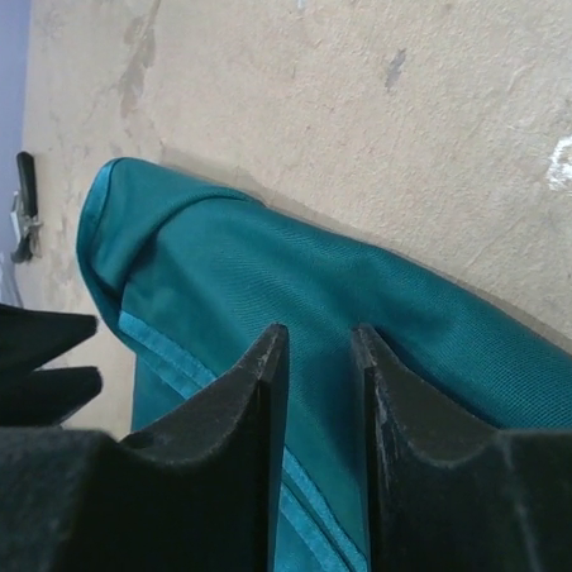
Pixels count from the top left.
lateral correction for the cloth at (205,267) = Left
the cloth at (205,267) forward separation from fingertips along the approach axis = 0.04 m
